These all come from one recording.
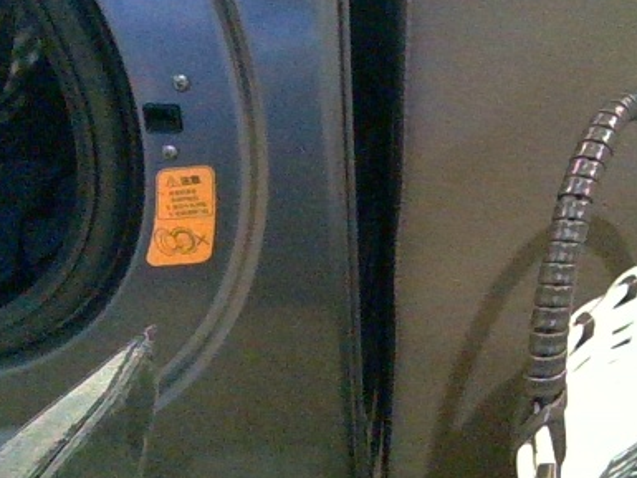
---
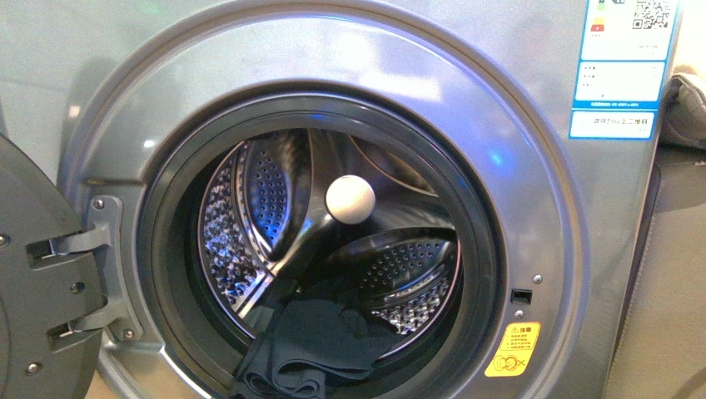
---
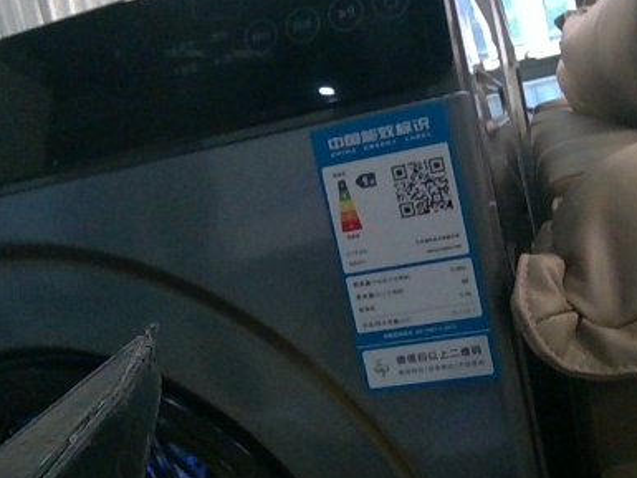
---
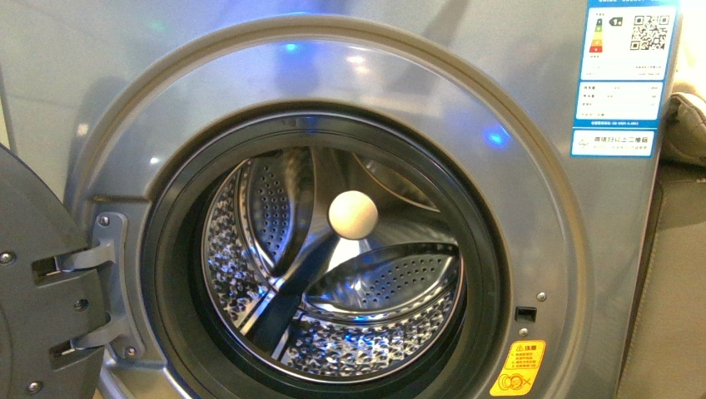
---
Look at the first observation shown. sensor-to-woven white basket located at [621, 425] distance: 31 cm
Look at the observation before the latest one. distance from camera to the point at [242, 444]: 37 cm
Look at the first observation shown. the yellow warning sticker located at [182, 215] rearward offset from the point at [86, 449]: 27 cm
